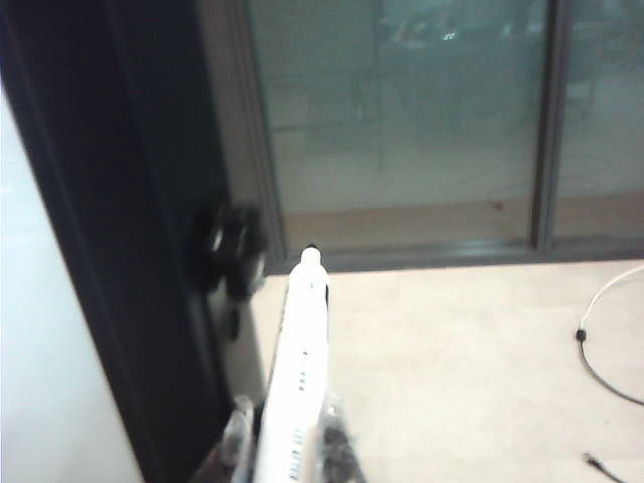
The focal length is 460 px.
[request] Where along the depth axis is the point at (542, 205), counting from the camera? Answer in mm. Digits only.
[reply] 1725
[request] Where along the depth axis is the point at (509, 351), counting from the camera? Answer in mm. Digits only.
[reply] 1391
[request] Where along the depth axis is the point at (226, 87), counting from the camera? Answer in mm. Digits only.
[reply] 1595
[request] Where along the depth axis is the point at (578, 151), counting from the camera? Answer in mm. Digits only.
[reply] 1654
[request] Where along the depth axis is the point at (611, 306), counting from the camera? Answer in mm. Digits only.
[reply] 1546
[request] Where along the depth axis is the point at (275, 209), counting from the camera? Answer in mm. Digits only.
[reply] 1796
